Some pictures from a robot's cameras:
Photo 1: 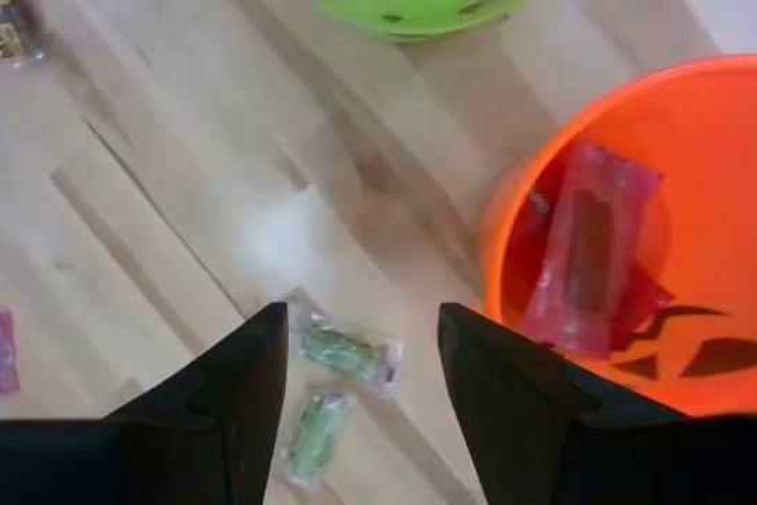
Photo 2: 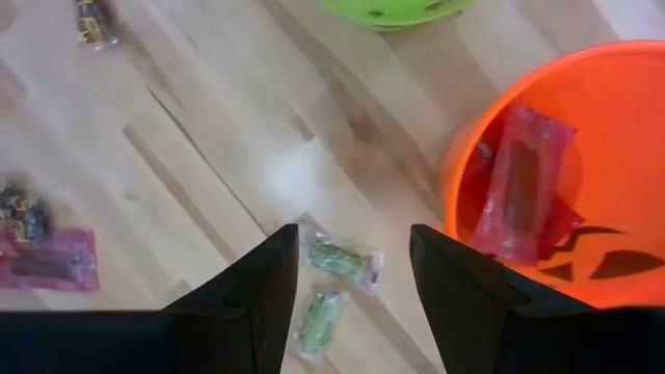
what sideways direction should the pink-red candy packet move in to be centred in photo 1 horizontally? left
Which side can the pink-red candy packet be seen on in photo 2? right
